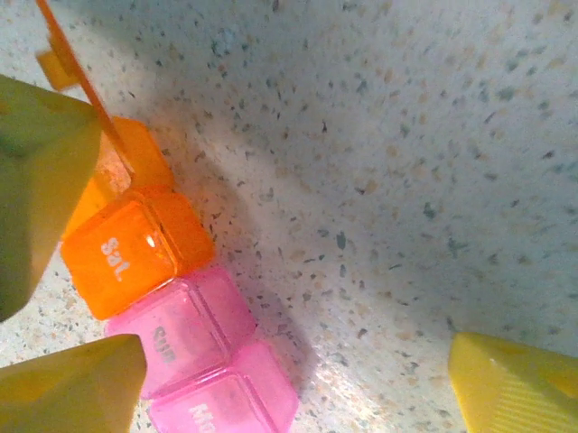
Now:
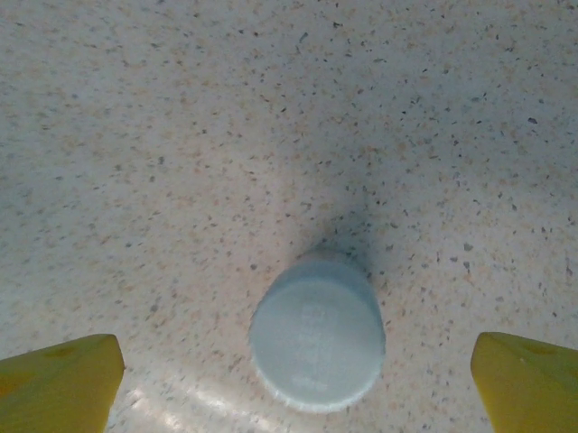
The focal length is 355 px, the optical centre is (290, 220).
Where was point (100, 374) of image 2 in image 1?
on the gripper
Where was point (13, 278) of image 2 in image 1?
out of view
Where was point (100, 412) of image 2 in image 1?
on the gripper
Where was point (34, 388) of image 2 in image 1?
on the gripper
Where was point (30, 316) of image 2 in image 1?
out of view
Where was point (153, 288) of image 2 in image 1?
out of view
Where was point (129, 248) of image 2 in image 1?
out of view
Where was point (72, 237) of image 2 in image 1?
out of view
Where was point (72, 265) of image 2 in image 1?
out of view
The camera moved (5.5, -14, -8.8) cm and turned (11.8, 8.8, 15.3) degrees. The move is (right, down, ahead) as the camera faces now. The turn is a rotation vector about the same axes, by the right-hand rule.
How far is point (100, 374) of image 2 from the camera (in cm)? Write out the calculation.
Same point in image 1: it moves with the camera, so can't triangulate
Depth by eye: about 8.5 cm
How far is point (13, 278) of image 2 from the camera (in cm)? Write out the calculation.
Same point in image 1: out of view, so can't triangulate
Depth by eye: about 21.2 cm
